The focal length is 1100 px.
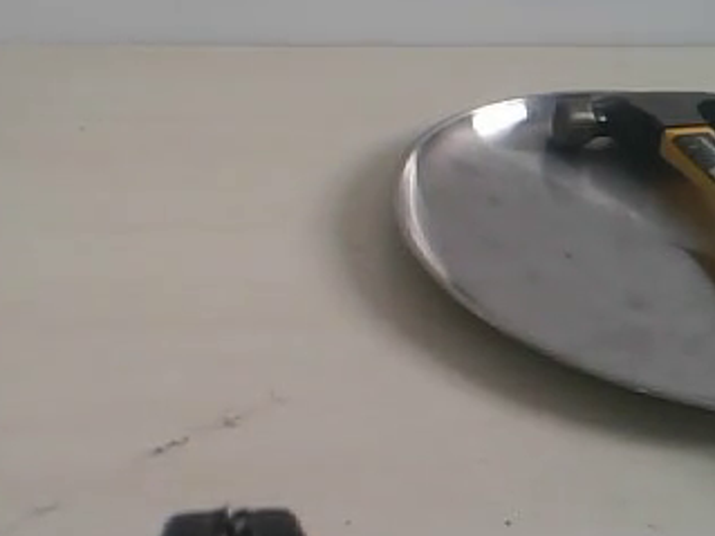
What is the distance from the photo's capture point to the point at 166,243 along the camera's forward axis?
1.577 ft

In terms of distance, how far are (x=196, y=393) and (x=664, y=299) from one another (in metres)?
0.200

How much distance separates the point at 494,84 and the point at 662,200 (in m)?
0.144

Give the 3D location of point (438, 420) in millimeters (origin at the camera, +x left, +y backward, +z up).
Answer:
(-28, -400, -55)

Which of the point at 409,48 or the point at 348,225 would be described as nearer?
the point at 348,225

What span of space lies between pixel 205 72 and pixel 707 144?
26.9 cm

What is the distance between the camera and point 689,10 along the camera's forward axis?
70.3 centimetres

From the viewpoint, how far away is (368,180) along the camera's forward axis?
1.784ft

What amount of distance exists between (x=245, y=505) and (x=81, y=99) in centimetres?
31.1

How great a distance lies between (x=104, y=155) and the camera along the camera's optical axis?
541mm

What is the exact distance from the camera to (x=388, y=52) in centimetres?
67.7

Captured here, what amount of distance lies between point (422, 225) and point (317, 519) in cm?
17.6

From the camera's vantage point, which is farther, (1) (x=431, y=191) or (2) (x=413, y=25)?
(2) (x=413, y=25)

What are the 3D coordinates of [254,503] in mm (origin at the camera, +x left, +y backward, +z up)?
(33, -358, -77)

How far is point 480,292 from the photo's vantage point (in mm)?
464

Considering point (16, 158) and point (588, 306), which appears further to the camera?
point (16, 158)

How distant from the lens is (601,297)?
471mm

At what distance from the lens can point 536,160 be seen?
56.4 cm

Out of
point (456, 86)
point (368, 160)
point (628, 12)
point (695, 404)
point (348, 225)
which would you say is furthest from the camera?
point (628, 12)

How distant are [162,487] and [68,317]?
4.02 inches

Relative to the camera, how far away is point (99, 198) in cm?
50.8

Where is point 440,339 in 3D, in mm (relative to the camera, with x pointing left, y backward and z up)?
(-32, -441, -28)

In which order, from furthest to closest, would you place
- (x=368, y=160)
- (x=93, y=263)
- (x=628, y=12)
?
(x=628, y=12), (x=368, y=160), (x=93, y=263)
